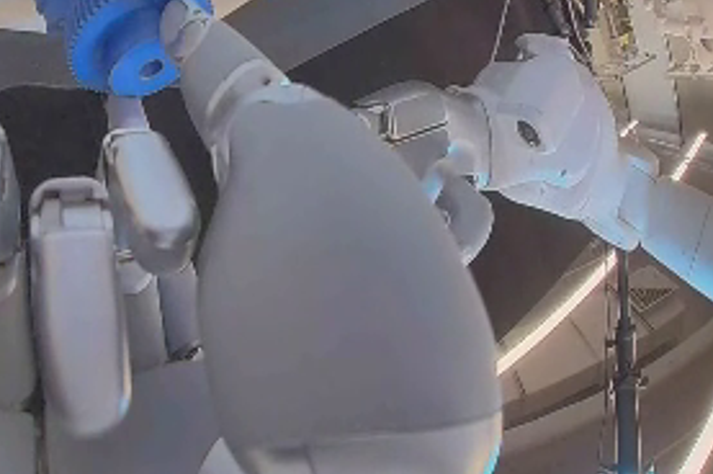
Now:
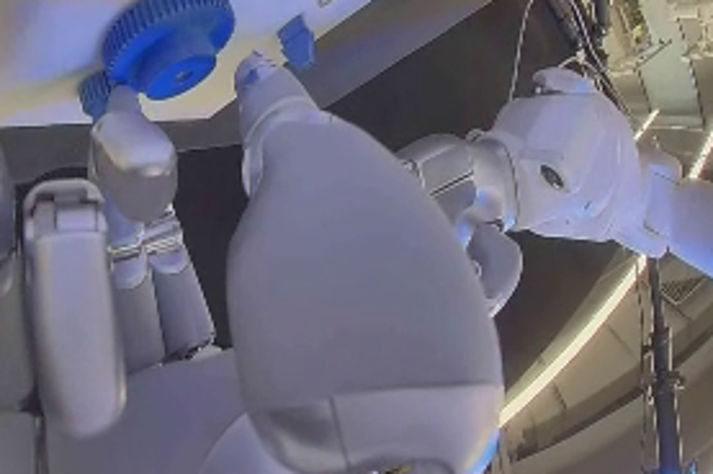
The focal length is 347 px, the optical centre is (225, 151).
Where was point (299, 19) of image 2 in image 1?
out of view
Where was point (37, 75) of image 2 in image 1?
out of view
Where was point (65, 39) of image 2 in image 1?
out of view
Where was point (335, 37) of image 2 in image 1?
out of view
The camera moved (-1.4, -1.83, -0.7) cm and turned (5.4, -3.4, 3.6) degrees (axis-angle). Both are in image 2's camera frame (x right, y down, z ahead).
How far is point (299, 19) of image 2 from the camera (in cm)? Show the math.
In image 1: out of view, so can't triangulate
Depth by eye ~ 21.0 cm
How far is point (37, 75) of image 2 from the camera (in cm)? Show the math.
In image 1: out of view, so can't triangulate
Depth by eye ~ 13.6 cm
